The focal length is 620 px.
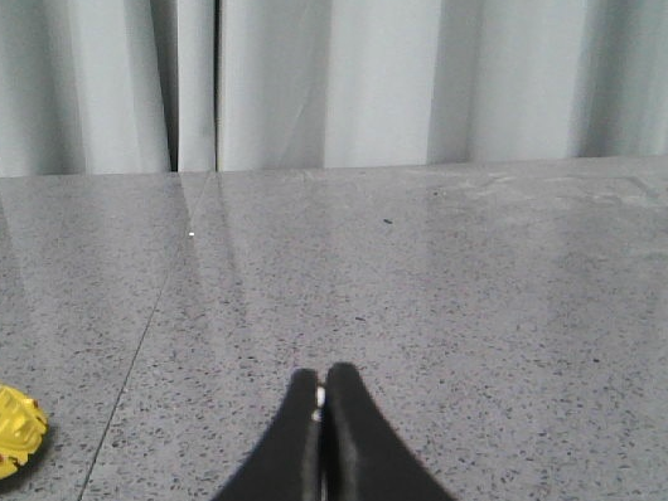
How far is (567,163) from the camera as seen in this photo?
702 millimetres

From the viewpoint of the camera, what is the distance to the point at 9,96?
0.647m

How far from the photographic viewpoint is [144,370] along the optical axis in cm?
31.4

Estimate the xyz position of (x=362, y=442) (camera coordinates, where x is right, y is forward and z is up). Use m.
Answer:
(0.004, 0.085, -0.026)

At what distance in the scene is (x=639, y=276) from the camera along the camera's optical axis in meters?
0.418

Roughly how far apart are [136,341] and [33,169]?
1.418ft

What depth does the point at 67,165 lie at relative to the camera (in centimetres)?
70.6

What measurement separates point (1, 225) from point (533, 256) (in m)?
0.430

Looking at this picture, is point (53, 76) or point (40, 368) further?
point (53, 76)

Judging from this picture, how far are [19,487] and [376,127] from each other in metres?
0.536

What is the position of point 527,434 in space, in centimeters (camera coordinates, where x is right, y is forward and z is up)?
(8.2, 26.7, -7.8)

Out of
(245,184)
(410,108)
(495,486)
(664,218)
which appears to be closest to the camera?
(495,486)

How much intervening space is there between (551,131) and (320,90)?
0.264 meters

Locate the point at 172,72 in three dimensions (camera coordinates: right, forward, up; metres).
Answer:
(-0.171, 0.651, 0.188)

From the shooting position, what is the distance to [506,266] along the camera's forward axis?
43.5 centimetres

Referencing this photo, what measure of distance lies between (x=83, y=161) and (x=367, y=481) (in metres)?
0.682

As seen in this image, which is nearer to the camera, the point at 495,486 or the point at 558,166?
the point at 495,486

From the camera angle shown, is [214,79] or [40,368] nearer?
[40,368]

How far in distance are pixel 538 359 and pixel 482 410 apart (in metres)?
0.058

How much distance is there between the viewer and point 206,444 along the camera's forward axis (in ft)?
0.858

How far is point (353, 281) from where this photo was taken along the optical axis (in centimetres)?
41.2

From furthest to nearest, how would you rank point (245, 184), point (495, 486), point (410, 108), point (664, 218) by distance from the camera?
point (410, 108) → point (245, 184) → point (664, 218) → point (495, 486)

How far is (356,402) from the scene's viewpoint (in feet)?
0.318
